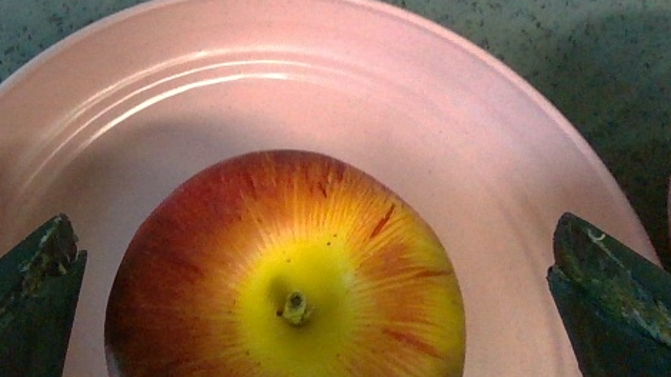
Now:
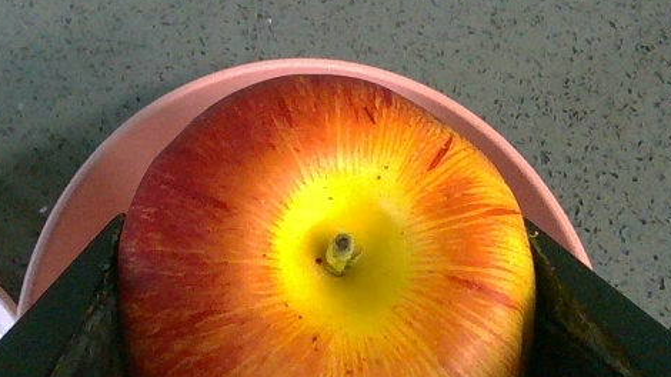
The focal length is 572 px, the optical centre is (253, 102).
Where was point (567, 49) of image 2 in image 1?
out of view
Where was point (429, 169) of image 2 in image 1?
moved
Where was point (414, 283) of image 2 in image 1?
moved
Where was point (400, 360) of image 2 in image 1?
moved
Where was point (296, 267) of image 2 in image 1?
moved
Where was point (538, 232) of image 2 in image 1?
on the gripper
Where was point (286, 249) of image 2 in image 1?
moved
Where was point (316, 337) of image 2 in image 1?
moved
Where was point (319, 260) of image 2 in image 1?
moved
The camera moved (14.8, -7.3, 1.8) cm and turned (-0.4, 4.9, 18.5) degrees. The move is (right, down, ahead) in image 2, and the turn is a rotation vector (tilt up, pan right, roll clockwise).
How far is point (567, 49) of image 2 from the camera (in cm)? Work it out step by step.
Same point in image 1: out of view, so can't triangulate
Depth by eye ≈ 22.0 cm
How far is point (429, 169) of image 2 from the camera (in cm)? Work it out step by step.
Same point in image 1: it moved, so can't triangulate
Depth by eye ≈ 8.4 cm
